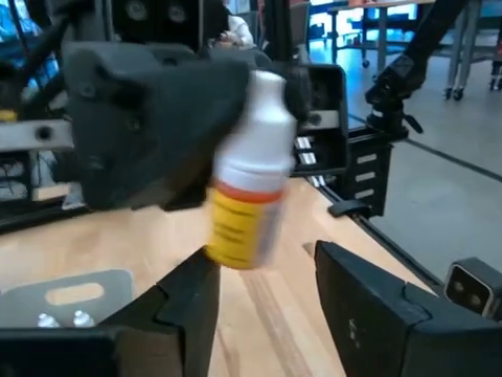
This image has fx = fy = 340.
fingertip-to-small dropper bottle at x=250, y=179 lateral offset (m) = left 0.006
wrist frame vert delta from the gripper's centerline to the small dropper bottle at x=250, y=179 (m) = up 0.031
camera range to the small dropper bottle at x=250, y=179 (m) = 0.079
